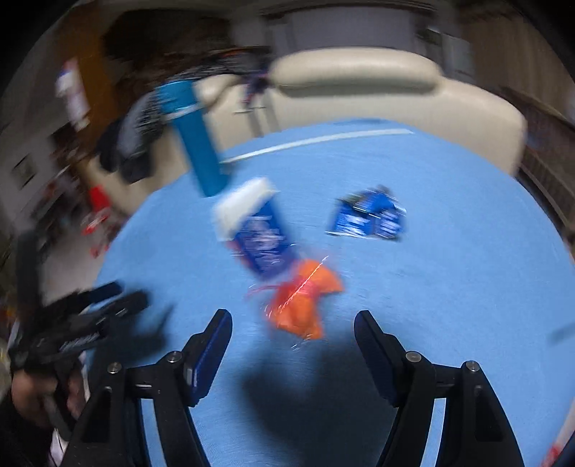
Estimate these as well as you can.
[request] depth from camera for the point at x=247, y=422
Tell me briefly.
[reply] Around 12.9 cm.
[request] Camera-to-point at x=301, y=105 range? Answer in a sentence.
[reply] Its depth is about 58.8 cm.
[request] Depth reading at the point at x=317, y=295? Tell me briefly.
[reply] Close to 20.0 cm.
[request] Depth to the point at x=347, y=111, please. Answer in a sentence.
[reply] The camera is 56.0 cm from the point at x=347, y=111.
